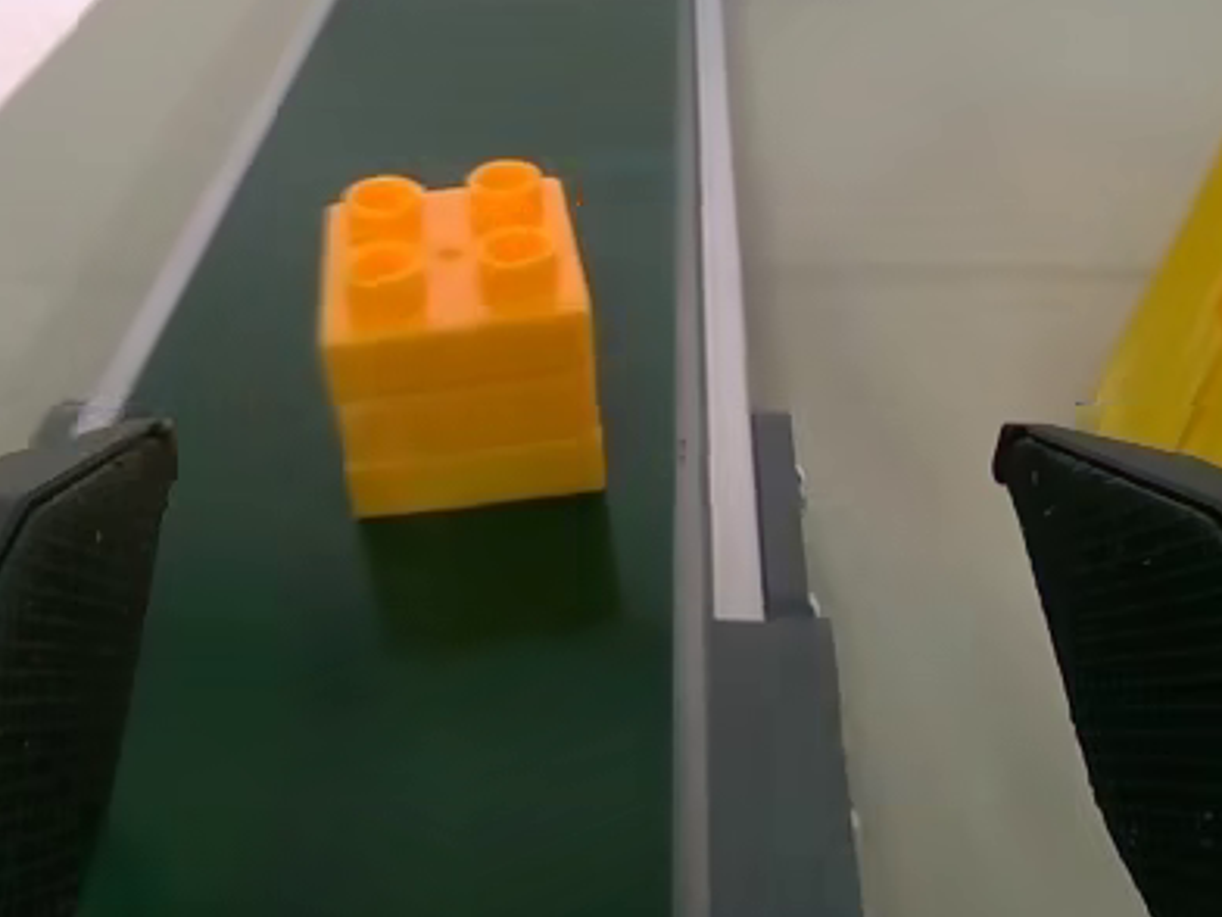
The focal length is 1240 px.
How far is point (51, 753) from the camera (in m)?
0.075
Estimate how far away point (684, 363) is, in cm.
17.4
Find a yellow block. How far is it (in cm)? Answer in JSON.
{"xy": [456, 338], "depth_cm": 14.5}
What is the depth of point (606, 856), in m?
0.120
